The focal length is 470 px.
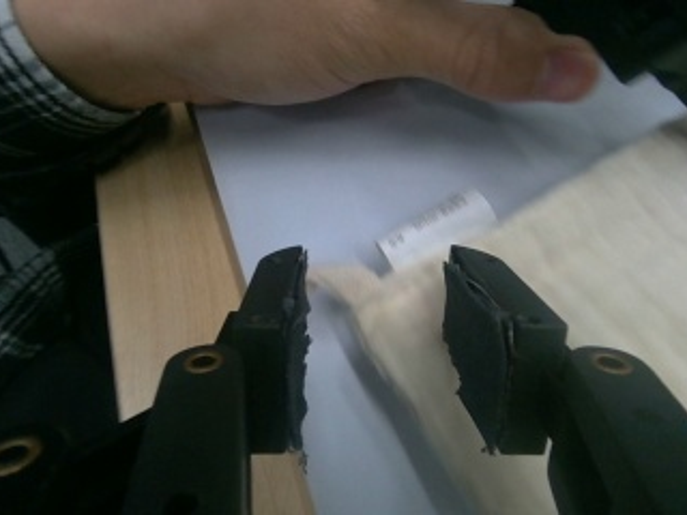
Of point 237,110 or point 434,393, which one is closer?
point 434,393

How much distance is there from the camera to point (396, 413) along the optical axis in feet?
0.347

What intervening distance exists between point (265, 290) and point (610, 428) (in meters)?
0.057

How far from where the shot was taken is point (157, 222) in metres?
0.174

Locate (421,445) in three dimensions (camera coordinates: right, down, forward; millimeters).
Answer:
(17, 40, 100)

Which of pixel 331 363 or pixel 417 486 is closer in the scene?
pixel 417 486

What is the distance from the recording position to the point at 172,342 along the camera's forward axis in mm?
150

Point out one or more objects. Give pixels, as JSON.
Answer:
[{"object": "small white label", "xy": [434, 228]}]

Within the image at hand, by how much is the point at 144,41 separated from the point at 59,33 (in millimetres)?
26

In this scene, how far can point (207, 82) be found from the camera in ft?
0.469

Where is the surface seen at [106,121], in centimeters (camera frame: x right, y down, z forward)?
(-8.4, -4.8, 16.3)

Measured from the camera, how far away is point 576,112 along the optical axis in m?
0.158

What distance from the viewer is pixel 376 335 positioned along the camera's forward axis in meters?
0.111

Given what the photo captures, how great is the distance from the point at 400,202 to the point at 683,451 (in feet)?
0.349

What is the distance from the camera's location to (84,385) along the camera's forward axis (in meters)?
0.214

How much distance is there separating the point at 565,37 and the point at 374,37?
48mm

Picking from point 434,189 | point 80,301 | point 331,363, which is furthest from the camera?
point 80,301

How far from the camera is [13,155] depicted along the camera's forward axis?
0.545 ft
